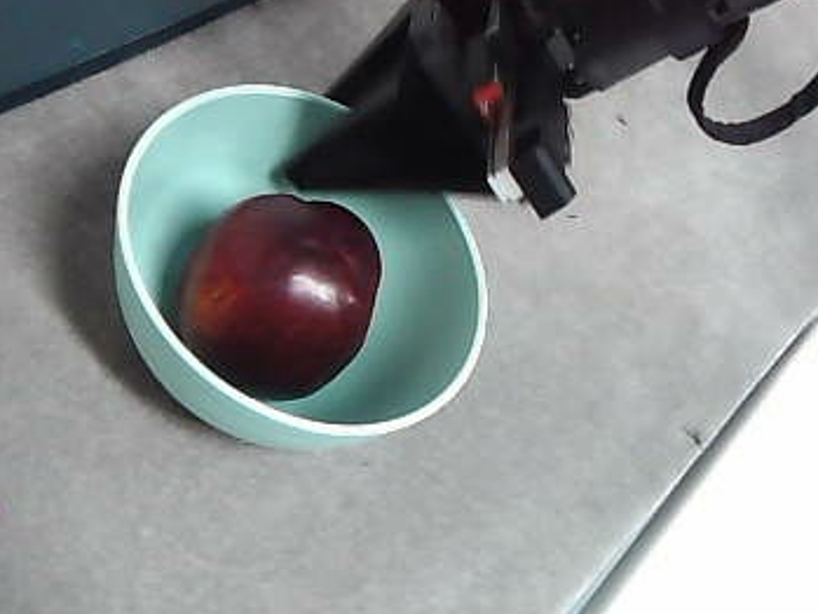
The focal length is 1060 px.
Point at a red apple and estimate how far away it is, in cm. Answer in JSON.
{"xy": [284, 275], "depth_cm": 31.1}
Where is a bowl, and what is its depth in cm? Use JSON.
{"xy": [216, 151], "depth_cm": 34.8}
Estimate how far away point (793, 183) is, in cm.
53.5
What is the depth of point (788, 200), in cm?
52.8
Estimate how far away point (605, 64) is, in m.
0.318
